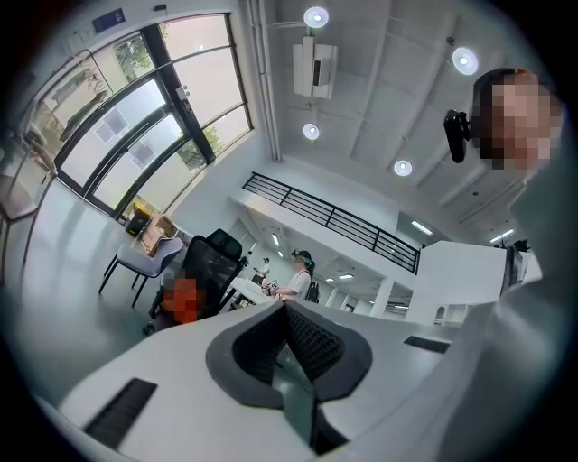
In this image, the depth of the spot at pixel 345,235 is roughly 3.7 m.
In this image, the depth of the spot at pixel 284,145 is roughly 5.2 m.
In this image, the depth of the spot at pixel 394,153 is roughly 3.7 m.
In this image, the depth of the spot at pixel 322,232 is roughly 3.6 m.
